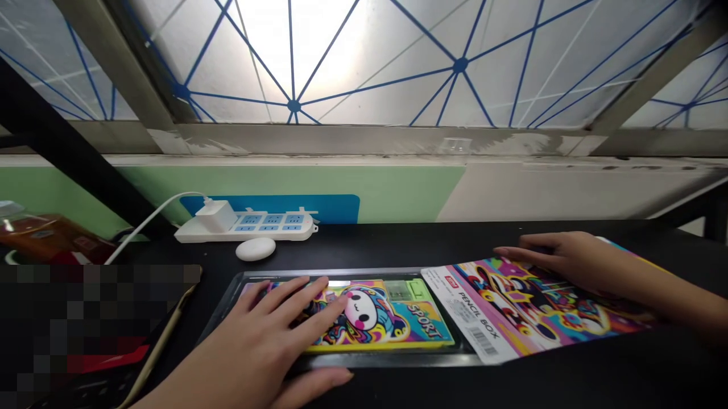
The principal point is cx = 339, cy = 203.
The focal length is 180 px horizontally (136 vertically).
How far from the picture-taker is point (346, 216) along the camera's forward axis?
0.397 meters

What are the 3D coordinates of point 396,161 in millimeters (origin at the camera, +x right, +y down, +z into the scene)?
(103, -101, 326)

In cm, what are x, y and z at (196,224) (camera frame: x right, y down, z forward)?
(-26.4, 5.4, 33.0)

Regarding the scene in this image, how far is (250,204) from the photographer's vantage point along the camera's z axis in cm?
36.9

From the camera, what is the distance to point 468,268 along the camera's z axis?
25.2 centimetres

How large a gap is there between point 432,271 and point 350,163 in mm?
246

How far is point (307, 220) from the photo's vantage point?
35.6cm

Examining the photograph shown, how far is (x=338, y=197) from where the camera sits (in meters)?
0.364

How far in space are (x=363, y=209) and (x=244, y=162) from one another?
0.882ft

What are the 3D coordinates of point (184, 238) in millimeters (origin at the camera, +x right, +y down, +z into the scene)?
(-273, 83, 315)

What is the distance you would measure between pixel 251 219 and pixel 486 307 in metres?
0.391

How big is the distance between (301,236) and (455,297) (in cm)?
24.6

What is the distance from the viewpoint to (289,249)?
319mm

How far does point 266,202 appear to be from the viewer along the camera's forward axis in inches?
14.40

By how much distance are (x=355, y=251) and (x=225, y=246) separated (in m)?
0.231

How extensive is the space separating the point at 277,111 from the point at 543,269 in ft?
1.638

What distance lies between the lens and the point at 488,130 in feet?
1.141

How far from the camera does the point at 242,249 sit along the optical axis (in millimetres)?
287
